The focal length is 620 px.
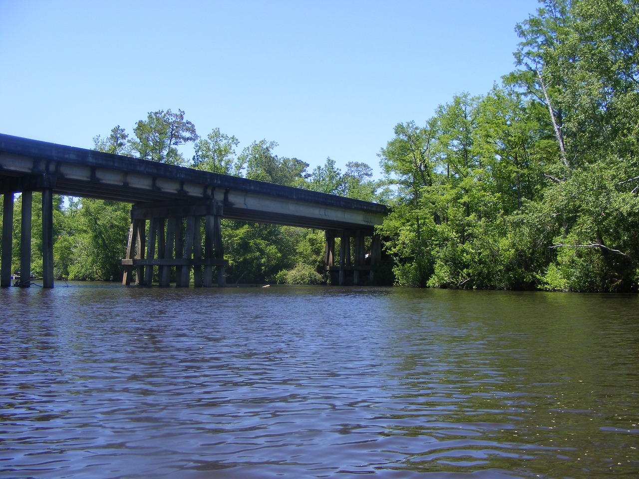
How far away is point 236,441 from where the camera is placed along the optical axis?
509 cm

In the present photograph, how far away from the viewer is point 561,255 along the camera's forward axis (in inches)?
1491

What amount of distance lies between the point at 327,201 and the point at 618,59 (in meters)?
26.1

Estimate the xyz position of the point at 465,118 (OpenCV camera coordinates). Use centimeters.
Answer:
(1267, -1050, 5353)

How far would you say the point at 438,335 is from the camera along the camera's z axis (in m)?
13.2

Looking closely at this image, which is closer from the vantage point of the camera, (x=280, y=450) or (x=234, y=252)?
(x=280, y=450)

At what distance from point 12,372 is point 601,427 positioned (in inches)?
283

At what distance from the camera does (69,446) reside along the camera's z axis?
194 inches

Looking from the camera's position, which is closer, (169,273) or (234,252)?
(169,273)

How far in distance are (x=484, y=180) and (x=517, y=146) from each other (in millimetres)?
4040

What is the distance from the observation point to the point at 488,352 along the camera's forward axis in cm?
1057

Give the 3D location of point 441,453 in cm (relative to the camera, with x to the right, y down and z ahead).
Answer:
(94, 166, 479)

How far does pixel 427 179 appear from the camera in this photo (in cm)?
5481

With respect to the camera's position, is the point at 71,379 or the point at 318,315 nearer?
the point at 71,379

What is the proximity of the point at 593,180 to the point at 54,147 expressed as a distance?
28296 millimetres

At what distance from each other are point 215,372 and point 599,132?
1237 inches

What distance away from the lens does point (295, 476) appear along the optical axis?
423cm

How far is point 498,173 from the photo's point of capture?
4659 centimetres

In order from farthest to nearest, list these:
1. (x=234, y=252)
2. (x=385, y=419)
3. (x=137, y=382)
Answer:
(x=234, y=252)
(x=137, y=382)
(x=385, y=419)

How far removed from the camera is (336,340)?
1229 centimetres

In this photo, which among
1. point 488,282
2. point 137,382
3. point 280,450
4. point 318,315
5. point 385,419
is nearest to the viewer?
point 280,450

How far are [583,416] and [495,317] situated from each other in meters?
12.6

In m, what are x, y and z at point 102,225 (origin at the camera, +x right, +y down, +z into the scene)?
(-24.52, -1.55, 69.75)
